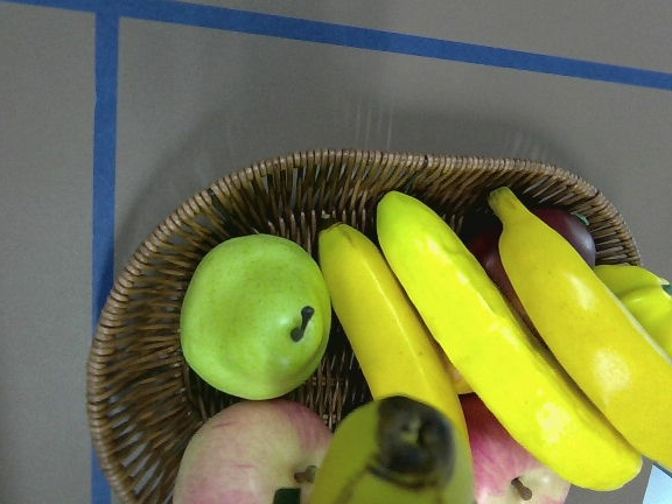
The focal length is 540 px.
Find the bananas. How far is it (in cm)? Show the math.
Location: (476, 330)
Edges: (462, 376), (523, 325)
Apparent size = √((523 − 462)² + (376 − 325)²) = 80 px
True size ≈ 3.5 cm
Depth = focal length × true size / apparent size = 540 × 3.5 / 80 = 23.6 cm
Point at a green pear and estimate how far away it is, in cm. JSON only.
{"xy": [250, 312], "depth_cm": 23.0}
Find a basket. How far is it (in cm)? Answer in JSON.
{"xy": [126, 330], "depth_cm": 25.3}
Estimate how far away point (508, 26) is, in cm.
31.3
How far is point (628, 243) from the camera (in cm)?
31.2
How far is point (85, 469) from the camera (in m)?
0.29
